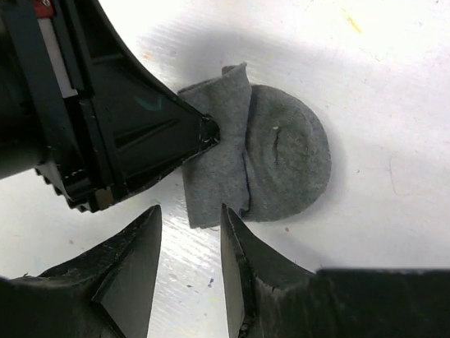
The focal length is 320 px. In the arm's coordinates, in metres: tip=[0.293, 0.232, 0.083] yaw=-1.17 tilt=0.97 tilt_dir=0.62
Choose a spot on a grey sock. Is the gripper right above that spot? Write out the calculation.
Grey sock: at (288, 160)
Going straight down, the gripper lands at: (219, 210)
Offset right in the image ≈ 0.041 m
Offset up in the image ≈ 0.030 m
Image right, in the arm's axes = (cos(yaw), sin(yaw)) = (cos(-1.17), sin(-1.17)) = (0.390, -0.921)
Image up, in the arm's axes = (-sin(yaw), cos(yaw)) = (0.921, 0.390)
Move = offset right * image right + offset up * image up = 0.041 * (0.390, -0.921) + 0.030 * (0.921, 0.390) = (0.044, -0.026) m
Target = tip + move = (0.293, 0.232) + (0.044, -0.026) = (0.337, 0.206) m
Length of the move = sqrt(0.044^2 + (-0.026)^2) = 0.051 m
Lined up (within 0.02 m)? 0.051 >= 0.02, so no
